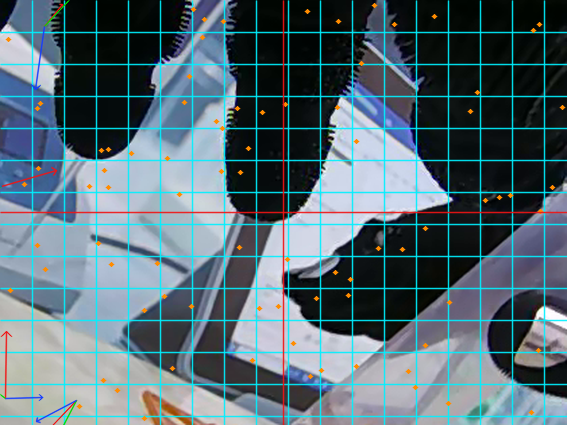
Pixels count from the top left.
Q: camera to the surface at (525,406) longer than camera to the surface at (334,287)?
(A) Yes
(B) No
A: A
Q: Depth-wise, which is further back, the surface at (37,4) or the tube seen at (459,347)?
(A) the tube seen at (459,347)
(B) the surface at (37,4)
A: B
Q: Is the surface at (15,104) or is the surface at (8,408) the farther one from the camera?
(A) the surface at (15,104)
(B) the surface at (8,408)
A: A
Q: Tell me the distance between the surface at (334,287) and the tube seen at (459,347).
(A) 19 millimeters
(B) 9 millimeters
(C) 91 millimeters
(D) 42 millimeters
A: D
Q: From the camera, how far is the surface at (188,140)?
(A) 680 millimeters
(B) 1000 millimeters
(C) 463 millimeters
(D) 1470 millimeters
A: A
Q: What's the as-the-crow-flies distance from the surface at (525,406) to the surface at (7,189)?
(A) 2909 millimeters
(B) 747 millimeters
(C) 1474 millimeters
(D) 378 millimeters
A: B
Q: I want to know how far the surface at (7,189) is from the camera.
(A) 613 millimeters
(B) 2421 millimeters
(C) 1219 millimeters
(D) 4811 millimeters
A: A
